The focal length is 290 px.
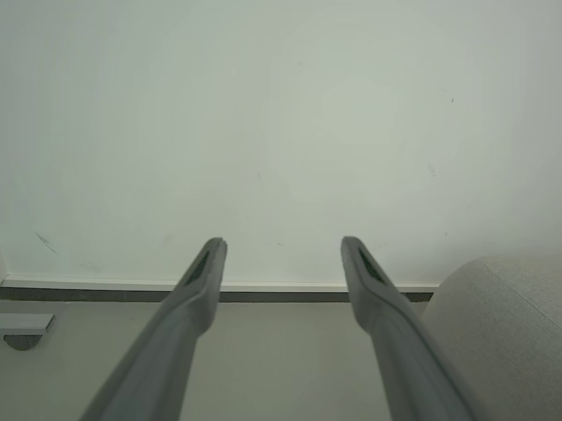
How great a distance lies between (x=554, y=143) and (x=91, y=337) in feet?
4.059

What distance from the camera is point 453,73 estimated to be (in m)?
0.610

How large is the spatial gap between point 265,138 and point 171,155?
0.196 metres

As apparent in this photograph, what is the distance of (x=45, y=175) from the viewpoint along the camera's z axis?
557 millimetres

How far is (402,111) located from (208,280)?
2.159 feet

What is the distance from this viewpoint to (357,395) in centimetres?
60.1

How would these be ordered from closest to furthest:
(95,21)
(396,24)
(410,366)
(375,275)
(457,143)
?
(410,366) → (375,275) → (95,21) → (396,24) → (457,143)

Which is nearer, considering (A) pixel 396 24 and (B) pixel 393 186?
(A) pixel 396 24

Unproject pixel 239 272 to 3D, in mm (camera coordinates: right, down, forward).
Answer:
(-110, 164, 746)

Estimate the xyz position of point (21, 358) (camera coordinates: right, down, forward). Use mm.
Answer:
(-535, 305, 536)

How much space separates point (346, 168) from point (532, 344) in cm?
46.1

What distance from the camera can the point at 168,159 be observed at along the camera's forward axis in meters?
0.588

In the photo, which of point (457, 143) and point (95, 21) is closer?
point (95, 21)

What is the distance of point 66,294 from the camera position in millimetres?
672

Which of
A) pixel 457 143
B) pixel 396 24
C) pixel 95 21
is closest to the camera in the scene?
pixel 95 21

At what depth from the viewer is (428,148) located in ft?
2.227

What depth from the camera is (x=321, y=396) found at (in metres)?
0.588

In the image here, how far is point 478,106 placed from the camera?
651 mm

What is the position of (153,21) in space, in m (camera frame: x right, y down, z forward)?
(-0.219, -0.324, 0.486)

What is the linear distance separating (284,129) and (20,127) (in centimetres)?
50.5

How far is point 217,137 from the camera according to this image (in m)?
0.587

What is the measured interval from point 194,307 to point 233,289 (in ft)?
2.324

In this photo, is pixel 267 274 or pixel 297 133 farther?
pixel 267 274
